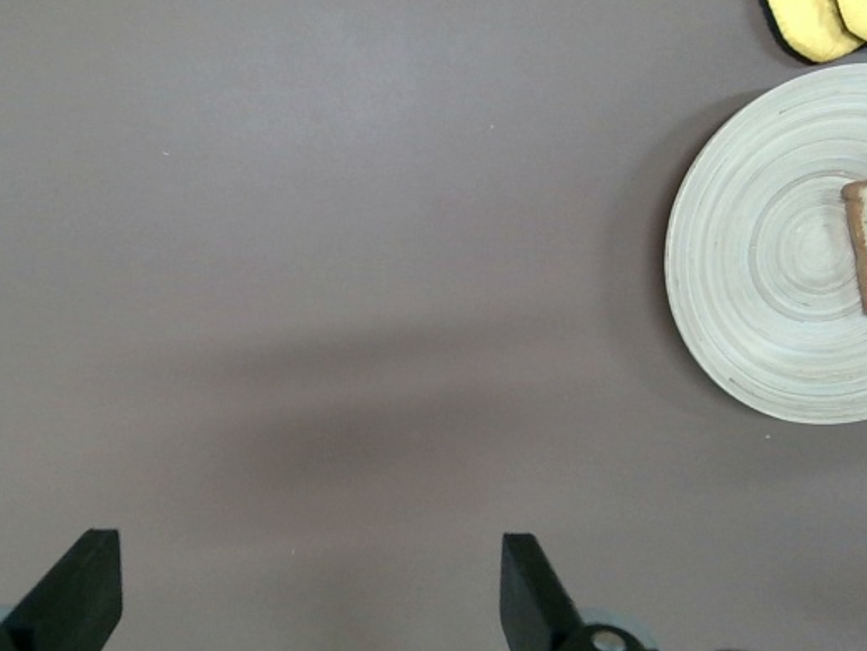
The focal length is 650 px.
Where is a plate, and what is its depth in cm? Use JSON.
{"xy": [772, 320], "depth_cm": 56.1}
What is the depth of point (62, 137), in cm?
55.0
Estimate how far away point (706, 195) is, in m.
0.533
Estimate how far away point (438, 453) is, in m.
0.595
